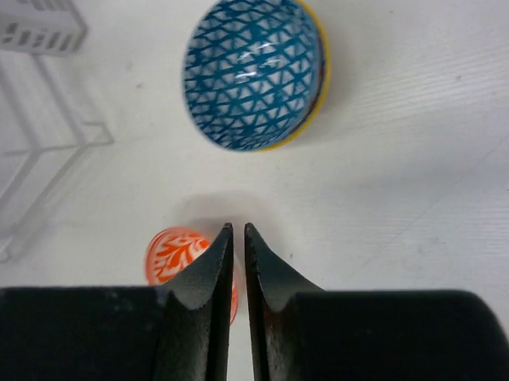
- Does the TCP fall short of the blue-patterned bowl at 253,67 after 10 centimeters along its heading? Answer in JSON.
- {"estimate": true}
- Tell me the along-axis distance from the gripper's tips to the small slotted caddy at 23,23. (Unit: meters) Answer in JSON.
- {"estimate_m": 0.273}
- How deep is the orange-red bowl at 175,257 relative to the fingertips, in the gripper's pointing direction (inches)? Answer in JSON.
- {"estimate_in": 3.4}
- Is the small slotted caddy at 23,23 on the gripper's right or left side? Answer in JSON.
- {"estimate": "left"}
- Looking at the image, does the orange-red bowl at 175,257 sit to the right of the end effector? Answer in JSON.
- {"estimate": false}
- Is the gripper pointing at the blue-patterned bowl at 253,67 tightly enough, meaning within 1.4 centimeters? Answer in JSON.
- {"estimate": false}
